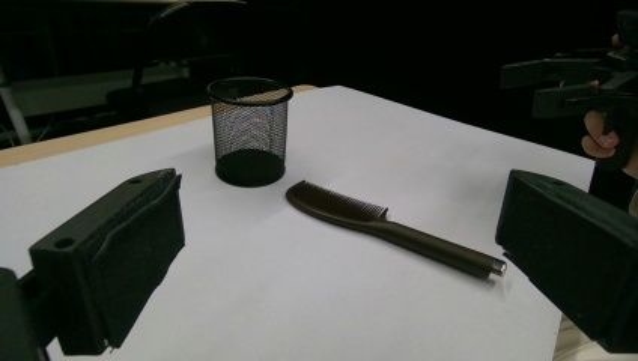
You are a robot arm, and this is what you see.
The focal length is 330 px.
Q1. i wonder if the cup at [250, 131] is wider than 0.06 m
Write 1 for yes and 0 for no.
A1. 1

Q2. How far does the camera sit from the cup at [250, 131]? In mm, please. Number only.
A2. 330

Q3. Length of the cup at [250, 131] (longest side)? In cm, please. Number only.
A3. 12.6

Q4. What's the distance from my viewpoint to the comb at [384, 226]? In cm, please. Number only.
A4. 30.7

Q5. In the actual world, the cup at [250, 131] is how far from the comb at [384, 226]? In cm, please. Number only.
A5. 16.1

